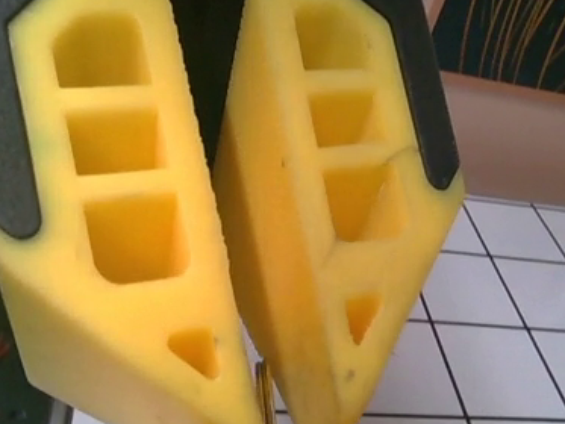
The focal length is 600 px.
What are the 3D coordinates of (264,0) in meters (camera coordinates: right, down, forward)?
(-0.002, -0.028, 0.083)

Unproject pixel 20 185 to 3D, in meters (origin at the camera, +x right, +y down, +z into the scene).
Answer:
(-0.029, -0.003, 0.065)

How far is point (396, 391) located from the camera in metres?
0.466

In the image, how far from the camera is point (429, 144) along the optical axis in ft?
0.272

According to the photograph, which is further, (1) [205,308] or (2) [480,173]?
(2) [480,173]

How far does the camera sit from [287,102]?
0.079 m

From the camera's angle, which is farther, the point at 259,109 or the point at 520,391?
the point at 520,391

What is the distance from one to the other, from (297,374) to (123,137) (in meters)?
0.037

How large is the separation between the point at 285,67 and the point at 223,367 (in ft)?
0.129

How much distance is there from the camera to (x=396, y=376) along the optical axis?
47.9 centimetres

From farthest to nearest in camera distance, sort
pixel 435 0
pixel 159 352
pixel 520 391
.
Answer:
pixel 435 0, pixel 520 391, pixel 159 352

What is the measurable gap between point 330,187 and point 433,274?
53.7 cm

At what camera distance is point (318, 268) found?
0.073 metres

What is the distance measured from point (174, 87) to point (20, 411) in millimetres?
366

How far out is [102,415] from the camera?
0.076m

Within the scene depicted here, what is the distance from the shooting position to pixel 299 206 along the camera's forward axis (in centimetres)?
7.5

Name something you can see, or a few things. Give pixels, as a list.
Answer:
- keyring (267, 420)

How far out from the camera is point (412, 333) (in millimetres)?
521
